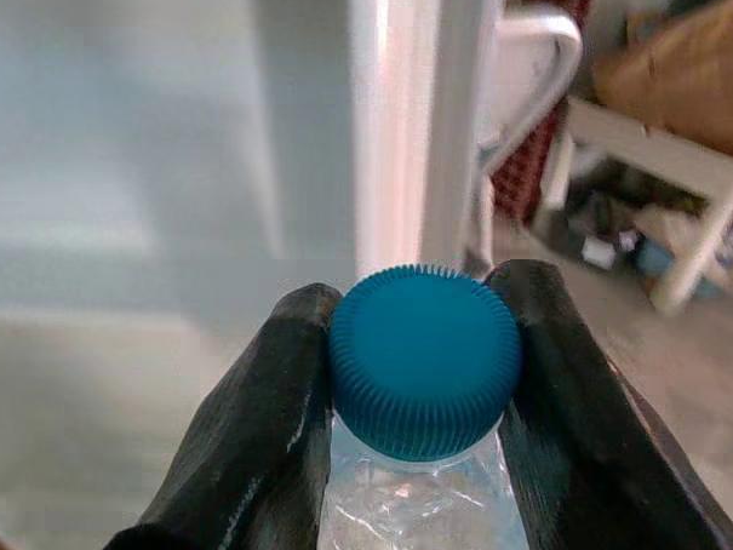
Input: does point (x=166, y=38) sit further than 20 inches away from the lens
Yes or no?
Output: no
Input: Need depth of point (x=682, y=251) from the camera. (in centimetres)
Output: 111.9
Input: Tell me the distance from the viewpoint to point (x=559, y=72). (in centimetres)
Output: 52.2
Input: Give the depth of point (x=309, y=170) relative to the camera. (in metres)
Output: 0.268
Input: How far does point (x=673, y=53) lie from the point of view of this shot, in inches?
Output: 38.0
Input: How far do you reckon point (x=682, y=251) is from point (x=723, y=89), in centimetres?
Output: 36.8
